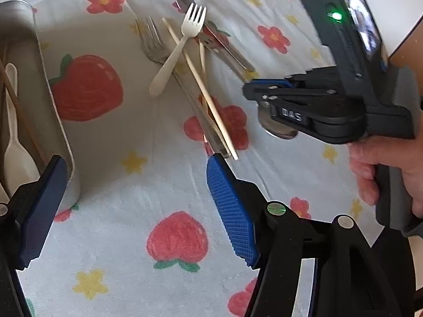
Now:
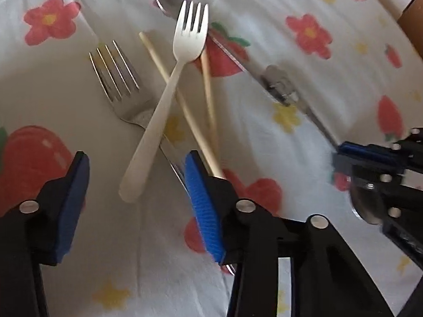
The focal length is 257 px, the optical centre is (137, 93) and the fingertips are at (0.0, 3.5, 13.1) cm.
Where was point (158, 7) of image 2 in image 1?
[176, 7]
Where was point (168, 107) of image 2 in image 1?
[178, 56]
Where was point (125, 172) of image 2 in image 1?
[152, 81]
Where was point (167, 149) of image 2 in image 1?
[177, 76]
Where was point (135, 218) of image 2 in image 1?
[154, 111]
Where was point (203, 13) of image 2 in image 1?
[202, 12]
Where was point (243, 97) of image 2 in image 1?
[223, 61]
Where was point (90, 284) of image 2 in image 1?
[120, 153]
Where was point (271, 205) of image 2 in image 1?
[239, 121]
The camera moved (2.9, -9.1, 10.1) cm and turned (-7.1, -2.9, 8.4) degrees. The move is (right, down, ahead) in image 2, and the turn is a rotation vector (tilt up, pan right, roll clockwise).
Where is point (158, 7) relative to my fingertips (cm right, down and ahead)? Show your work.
Match in image 1: (176, 7)
Lens distortion: too large to triangulate
Depth by eye: about 21.4 cm
Right of the camera: about 1.8 cm
Down from the camera: about -7.4 cm
Offset = (right, down, depth) - fingertips = (1.8, -7.4, 21.4) - (0.0, 3.5, 13.1) = (1.8, -10.9, 8.3) cm
Would closing now pinch that exact spot? no
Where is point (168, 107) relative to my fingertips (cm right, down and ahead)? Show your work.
Match in image 1: (178, 56)
Lens distortion: small
Without the rotation = (178, 56) rotated by (7.1, 2.9, -8.4) degrees = (184, 15)
Shift in y = 15 - 107 = -92 px
Pixels from centre = 15 - 93 = -78 px
Depth = (focal length * move down - pixels from centre * move ahead) / shift = (257 * (-9.1) - (-78) * 10.1) / (-92) = (-2338.7 - (-787.8)) / (-92) = -1550.9 / (-92) = 16.9 cm
Right of the camera = (x - centre x) * depth / focal length = (168 - 137) * 16.9 / 257 = 2.0 cm
Down from the camera = (y - centre y) * depth / focal length = (107 - 93) * 16.9 / 257 = 0.9 cm
Offset = (right, down, depth) - fingertips = (2.0, 0.9, 16.9) - (0.0, 3.5, 13.1) = (2.0, -2.6, 3.8) cm
Would closing now pinch that exact spot? no
